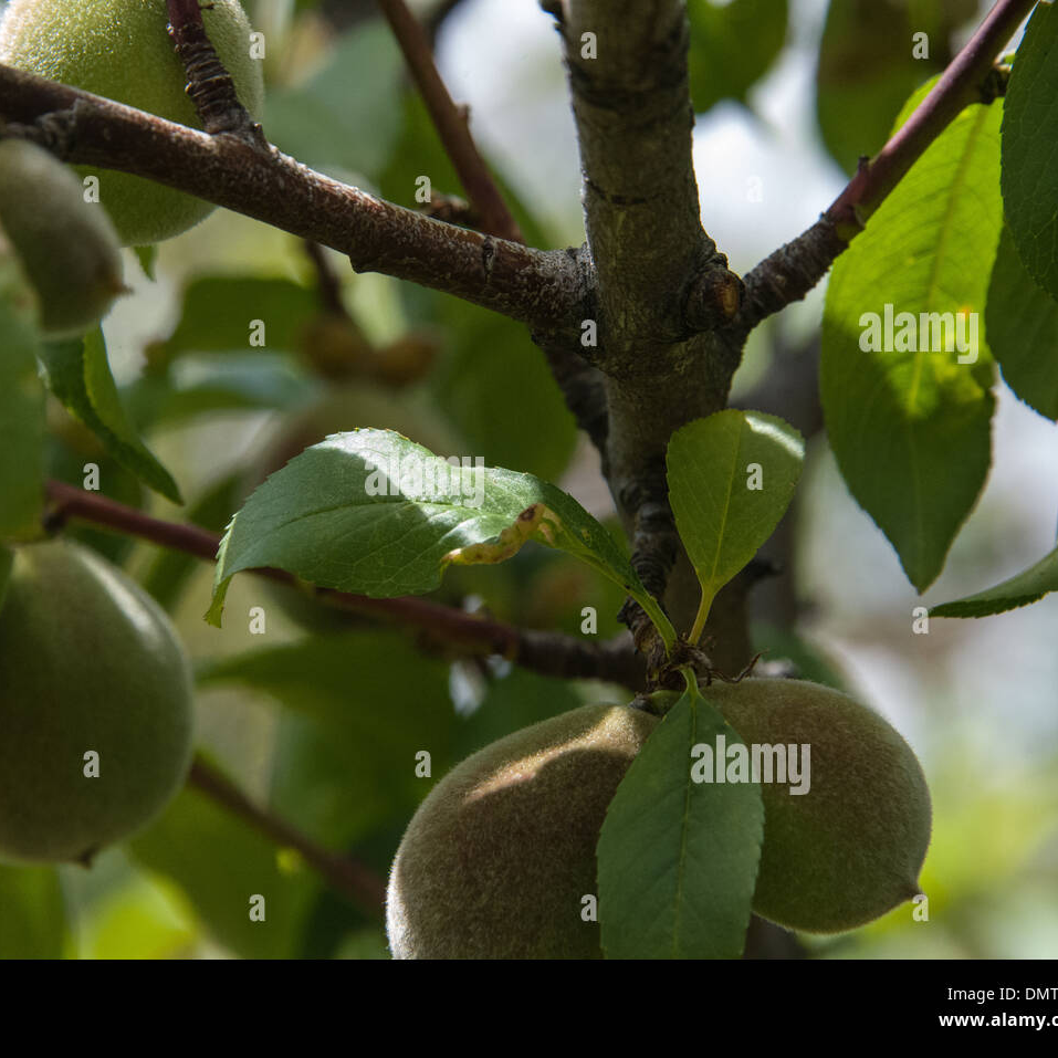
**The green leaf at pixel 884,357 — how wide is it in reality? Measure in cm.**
2.3 cm

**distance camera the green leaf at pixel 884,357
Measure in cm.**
29.1 cm

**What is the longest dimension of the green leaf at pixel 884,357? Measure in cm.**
7.0 cm

